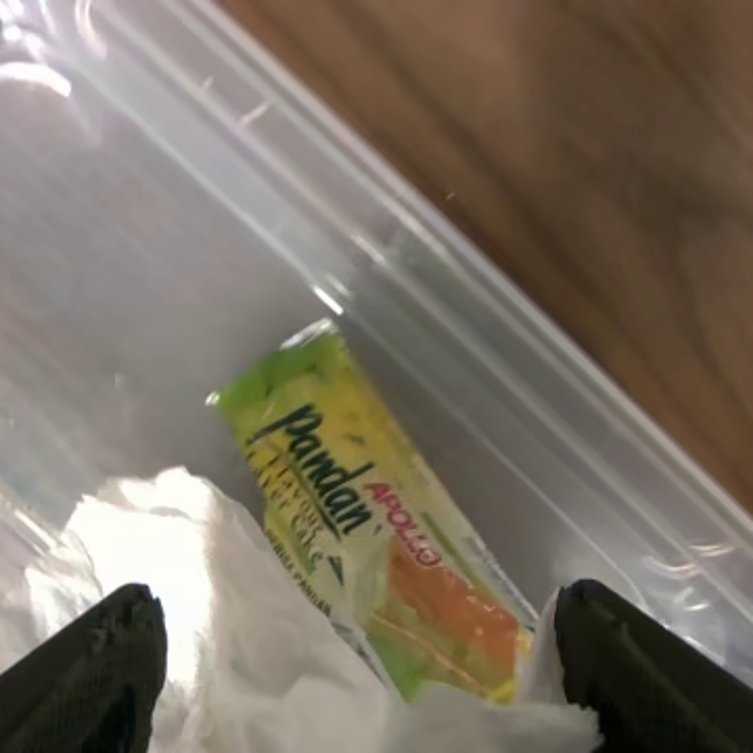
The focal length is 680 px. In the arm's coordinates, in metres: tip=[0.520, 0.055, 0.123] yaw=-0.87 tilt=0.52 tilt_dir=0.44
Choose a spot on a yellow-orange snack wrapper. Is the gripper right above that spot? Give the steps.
Yellow-orange snack wrapper: pixel (381, 532)
Spot straight below the gripper: (301, 517)
Error right in the image ≈ 0.021 m
Error up in the image ≈ -0.003 m
Image right, in the arm's axes = (cos(yaw), sin(yaw)) = (cos(-0.87), sin(-0.87)) = (0.645, -0.764)
Image up, in the arm's axes = (-sin(yaw), cos(yaw)) = (0.764, 0.645)
Move = error right * image right + error up * image up = 0.021 * (0.645, -0.764) + (-0.003) * (0.764, 0.645) = (0.011, -0.018) m
Target = tip + move = (0.520, 0.055) + (0.011, -0.018) = (0.531, 0.037) m
Distance to move = sqrt(0.011^2 + (-0.018)^2) = 0.021 m
Lined up (within 0.02 m)? 0.021 >= 0.02, so no
